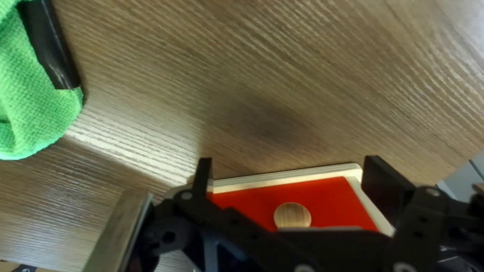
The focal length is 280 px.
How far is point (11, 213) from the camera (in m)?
0.235
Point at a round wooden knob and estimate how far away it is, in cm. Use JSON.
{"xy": [291, 214], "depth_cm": 17.9}
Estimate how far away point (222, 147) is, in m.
0.217
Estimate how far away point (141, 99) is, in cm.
18.7
